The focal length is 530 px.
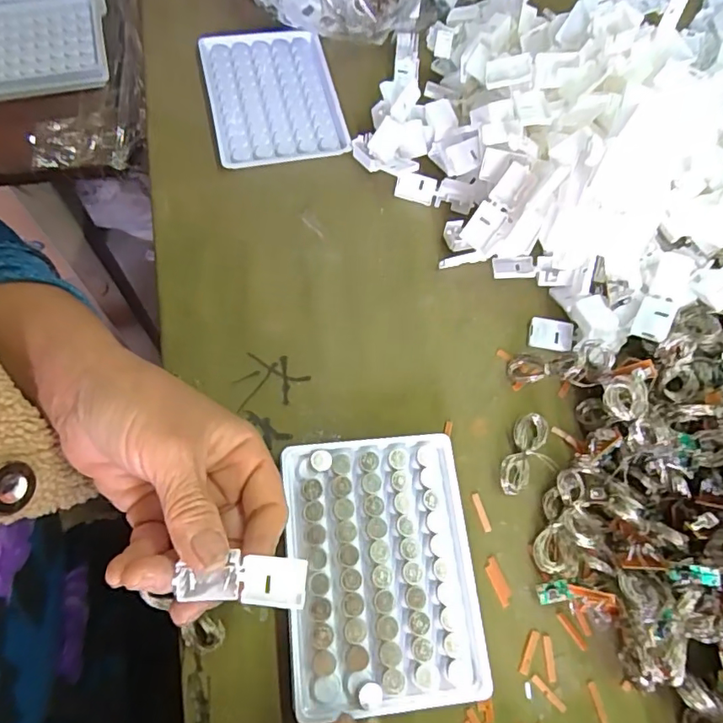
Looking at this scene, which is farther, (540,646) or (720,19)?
(720,19)

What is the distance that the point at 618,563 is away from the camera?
0.281 meters

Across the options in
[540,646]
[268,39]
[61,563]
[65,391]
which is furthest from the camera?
[268,39]

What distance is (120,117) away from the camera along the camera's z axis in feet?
1.432

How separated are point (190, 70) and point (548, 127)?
27.5cm

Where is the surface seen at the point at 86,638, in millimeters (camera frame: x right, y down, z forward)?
(-172, 173, 331)

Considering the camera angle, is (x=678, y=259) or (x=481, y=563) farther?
(x=678, y=259)

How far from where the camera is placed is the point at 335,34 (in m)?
0.383

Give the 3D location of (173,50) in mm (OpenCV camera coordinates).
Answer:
(-150, -248, 422)

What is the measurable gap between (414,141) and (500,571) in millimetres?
289

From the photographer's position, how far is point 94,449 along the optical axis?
249 mm

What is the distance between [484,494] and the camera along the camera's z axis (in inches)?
12.05

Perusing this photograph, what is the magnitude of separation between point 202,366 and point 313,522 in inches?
4.61

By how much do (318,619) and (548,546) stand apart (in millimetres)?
132

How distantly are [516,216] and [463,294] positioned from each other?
59 mm

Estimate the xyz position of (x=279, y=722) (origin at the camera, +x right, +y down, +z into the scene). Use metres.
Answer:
(-0.040, 0.175, 0.257)

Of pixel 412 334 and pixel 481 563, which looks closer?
pixel 481 563

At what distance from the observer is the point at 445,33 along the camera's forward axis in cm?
39.3

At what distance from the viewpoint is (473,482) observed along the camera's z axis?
1.008 feet

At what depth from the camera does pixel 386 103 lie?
36.5cm

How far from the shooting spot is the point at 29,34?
44.2cm

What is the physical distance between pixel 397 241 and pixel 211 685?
10.98 inches

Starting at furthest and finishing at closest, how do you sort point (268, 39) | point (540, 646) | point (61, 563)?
1. point (268, 39)
2. point (61, 563)
3. point (540, 646)
